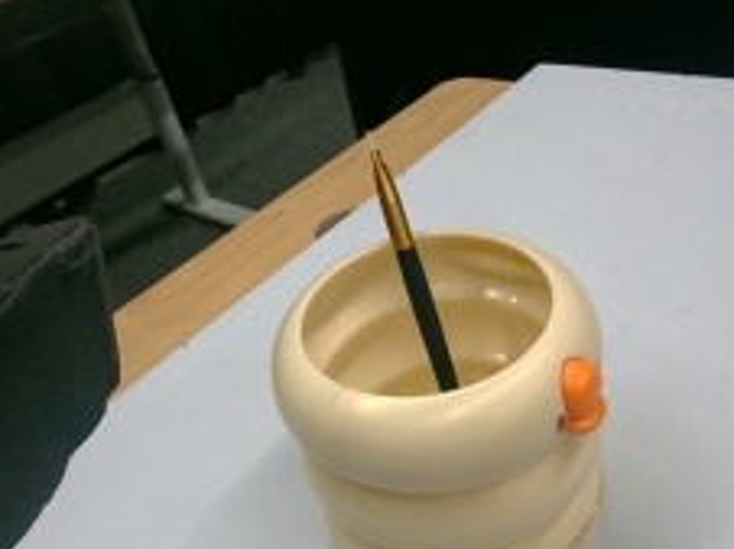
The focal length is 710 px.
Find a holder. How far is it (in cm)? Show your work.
Position in the image: (440, 456)
Edges: (287, 420), (599, 420)
Size in the image = 599 - 287 = 312 px
Actual size: about 8.9 cm
Distance = focal length * actual size / size in the image = 710 * 8.9 / 312 = 20.3 cm
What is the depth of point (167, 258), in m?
1.780
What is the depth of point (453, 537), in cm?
20.9
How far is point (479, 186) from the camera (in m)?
0.471
